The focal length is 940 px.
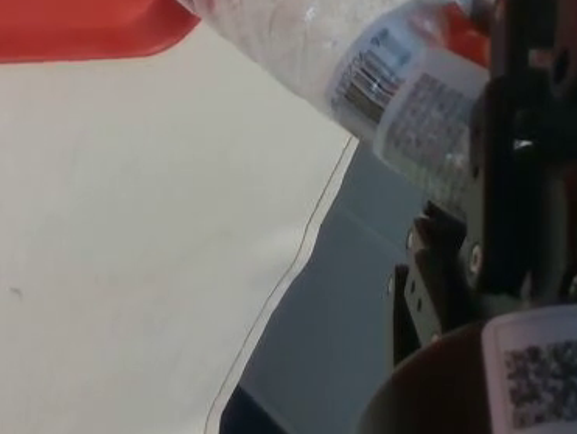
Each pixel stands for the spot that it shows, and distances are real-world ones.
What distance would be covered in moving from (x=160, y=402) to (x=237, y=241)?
15.3 cm

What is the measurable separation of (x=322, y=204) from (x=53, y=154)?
0.291m

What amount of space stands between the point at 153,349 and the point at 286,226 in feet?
0.436

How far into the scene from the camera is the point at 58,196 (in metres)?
0.508

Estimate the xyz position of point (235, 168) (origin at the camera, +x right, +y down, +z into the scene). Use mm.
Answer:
(-34, -31, 616)

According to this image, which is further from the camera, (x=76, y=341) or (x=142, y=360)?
(x=142, y=360)

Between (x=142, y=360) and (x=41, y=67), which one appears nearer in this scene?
(x=41, y=67)

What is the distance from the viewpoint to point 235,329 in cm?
76.2

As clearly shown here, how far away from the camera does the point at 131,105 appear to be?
1.656ft

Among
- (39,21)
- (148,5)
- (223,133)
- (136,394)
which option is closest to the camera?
(39,21)

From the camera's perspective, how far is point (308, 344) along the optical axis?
1525 mm

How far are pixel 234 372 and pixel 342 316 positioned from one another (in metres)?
0.682

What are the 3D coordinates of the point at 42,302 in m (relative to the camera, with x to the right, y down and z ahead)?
(-0.138, 0.048, 0.555)

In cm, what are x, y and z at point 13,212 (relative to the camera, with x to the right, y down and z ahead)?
(-13.7, -0.3, 49.1)

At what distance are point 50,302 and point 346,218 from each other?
2.977ft

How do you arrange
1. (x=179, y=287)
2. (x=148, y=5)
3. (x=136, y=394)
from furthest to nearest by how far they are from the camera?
(x=136, y=394) > (x=179, y=287) > (x=148, y=5)

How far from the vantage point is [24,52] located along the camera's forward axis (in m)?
0.413

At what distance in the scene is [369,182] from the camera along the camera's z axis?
140.0 cm

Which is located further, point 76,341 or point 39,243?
point 76,341

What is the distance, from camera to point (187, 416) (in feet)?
2.600

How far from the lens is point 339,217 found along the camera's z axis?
1.442 m

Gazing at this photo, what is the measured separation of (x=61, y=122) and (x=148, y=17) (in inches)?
2.63

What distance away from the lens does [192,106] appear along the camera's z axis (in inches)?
21.39
